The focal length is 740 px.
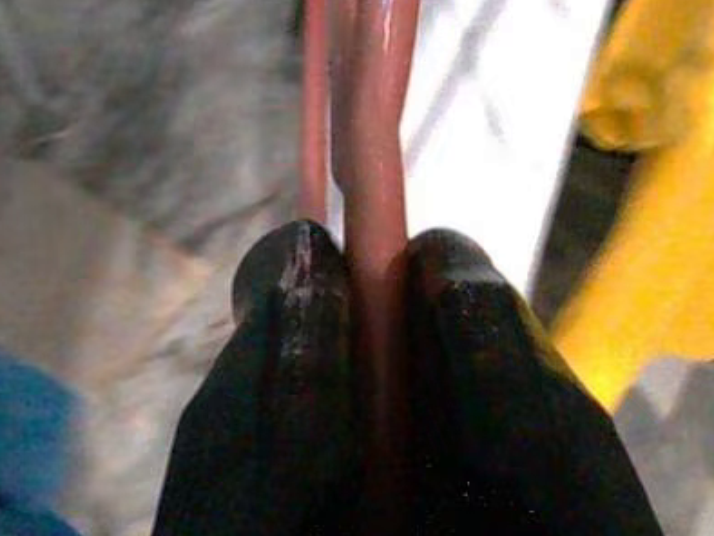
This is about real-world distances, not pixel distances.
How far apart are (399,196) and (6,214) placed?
2.906ft

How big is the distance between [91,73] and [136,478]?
591mm

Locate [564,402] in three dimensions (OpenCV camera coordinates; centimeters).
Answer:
(1.8, 1.2, 6.5)

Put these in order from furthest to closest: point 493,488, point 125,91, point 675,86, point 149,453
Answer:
1. point 125,91
2. point 149,453
3. point 675,86
4. point 493,488

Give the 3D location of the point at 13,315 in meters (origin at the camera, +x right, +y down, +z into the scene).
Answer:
(-0.384, 0.054, 0.798)

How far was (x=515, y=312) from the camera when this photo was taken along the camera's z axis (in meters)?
0.07

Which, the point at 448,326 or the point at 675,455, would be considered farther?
the point at 675,455

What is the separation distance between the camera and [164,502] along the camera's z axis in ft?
0.20

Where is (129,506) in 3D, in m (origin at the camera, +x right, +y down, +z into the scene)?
(-0.222, 0.233, 0.710)

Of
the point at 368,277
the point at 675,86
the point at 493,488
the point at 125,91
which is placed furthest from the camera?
the point at 125,91

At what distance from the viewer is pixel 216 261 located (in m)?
0.86

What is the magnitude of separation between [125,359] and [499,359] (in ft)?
2.55

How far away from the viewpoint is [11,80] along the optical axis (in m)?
0.98

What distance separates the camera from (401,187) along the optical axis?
0.290 feet

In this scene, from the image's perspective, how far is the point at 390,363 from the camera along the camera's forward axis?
79 millimetres

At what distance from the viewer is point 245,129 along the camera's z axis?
0.99 metres

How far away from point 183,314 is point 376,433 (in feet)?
2.55

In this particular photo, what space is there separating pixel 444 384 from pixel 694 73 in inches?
14.16

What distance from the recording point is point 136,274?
844mm

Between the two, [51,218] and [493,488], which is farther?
[51,218]

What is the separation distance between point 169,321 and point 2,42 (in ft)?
1.39

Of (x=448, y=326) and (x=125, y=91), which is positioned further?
(x=125, y=91)

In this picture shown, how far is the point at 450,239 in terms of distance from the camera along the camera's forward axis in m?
0.09
